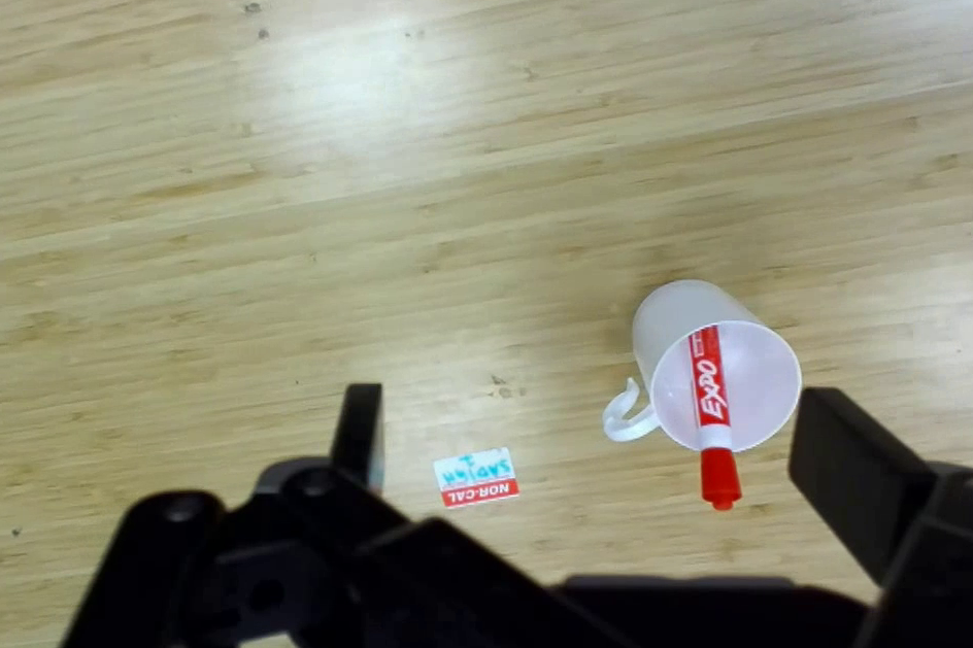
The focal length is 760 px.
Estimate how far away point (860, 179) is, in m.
0.419
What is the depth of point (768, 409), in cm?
38.4
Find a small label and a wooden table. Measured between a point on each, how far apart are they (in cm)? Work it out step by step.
Small label: at (477, 477), depth ~ 50.4 cm
Wooden table: at (102, 256), depth ~ 46.7 cm
Offset in the image plane ~ 27.4 cm
Depth offset = 50.4 - 46.7 = 3.7 cm
Total distance = sqrt(offset in the image plane**2 + depth offset**2) = sqrt(27.4**2 + 3.7**2) = 27.6 cm
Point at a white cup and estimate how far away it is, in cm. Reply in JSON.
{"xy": [677, 307], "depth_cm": 40.8}
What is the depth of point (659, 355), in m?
0.380
